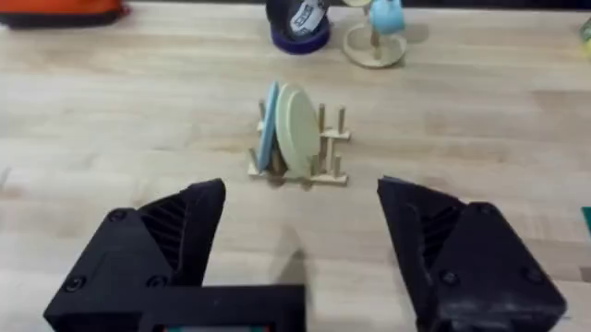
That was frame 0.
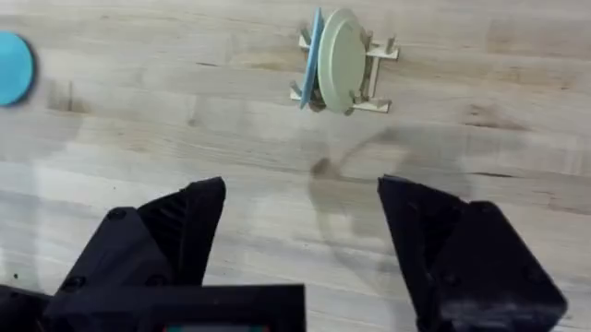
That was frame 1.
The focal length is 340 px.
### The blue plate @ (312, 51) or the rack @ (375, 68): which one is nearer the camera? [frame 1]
the blue plate

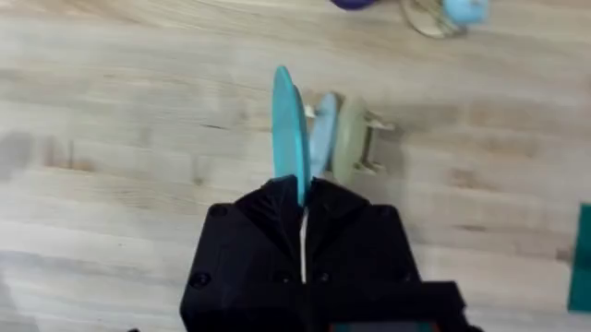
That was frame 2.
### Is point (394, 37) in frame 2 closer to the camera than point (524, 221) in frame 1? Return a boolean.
false

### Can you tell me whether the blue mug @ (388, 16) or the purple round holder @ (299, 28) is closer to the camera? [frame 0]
the blue mug

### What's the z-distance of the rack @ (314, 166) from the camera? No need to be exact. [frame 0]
42 cm

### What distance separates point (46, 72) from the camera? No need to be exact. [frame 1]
52 cm

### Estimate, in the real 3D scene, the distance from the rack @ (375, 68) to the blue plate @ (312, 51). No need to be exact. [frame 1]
13 cm

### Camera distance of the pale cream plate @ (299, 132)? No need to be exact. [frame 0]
39 cm

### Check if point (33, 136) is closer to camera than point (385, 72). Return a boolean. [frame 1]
false

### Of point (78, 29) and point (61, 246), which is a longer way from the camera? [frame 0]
point (78, 29)

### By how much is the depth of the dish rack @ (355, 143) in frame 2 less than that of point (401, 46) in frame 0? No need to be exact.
12 cm

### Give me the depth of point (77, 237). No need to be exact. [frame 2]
52 cm

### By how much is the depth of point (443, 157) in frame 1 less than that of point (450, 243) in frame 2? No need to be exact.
6 cm

